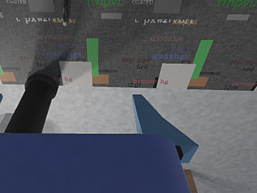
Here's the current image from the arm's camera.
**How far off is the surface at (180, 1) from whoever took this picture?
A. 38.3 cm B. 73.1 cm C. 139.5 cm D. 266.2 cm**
A.

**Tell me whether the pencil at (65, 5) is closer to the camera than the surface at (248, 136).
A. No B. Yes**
B.

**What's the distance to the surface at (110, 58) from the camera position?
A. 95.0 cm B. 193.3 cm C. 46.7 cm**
C.

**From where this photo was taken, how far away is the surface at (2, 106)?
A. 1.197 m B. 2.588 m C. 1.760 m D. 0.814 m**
C.

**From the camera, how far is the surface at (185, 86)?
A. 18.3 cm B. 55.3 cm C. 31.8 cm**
B.

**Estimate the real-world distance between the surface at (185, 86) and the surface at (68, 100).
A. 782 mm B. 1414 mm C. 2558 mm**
B.

